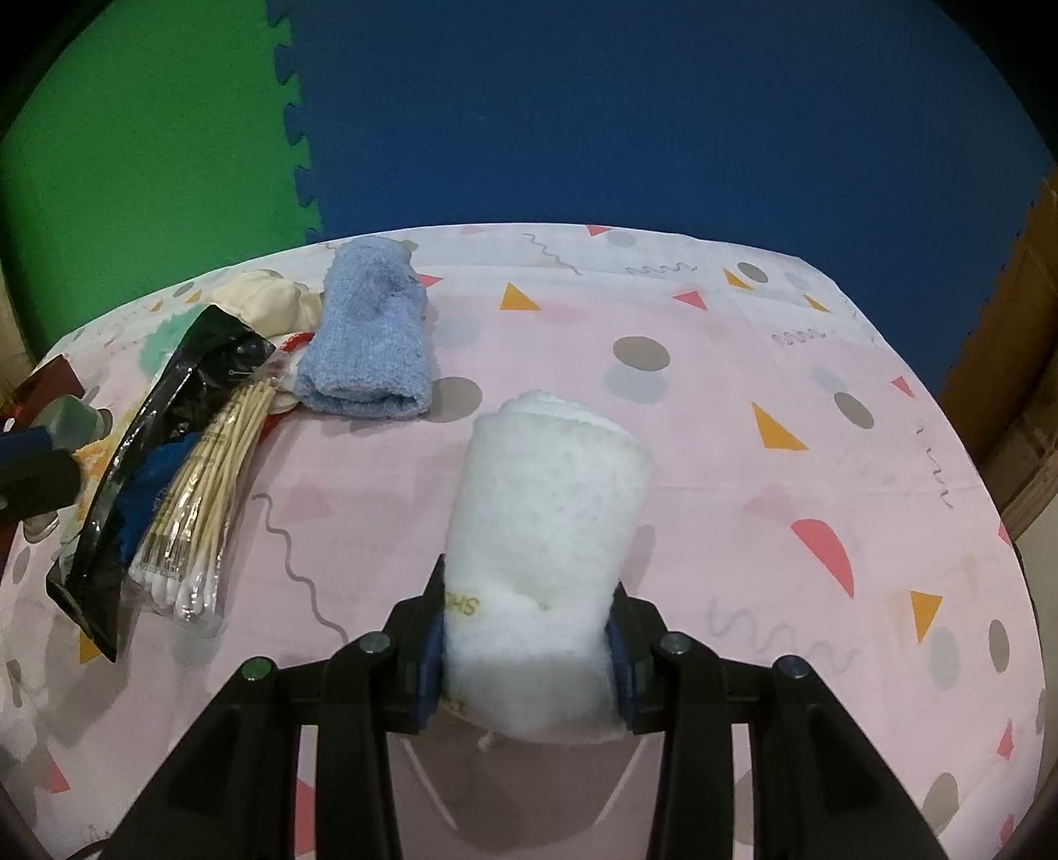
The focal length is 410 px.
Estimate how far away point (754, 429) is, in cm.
17.1
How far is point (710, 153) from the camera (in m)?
0.275
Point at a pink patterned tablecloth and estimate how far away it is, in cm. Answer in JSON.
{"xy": [728, 397], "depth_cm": 18.5}
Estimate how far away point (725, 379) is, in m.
0.194
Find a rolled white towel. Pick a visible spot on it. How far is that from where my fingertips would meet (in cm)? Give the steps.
Where the fingertips would meet: pixel (525, 568), depth ≈ 12.9 cm
Rolled white towel: pixel (549, 516), depth ≈ 8.8 cm
Ahead = object depth - fingertip depth = 8.8 - 12.9 = -4.1 cm
Right of the fingertips ≈ 0.5 cm
Down from the fingertips ≈ -2.3 cm
Total distance = √(ahead² + right² + down²) = √((-4.1)² + 0.5² + (-2.3)²) = 4.7 cm
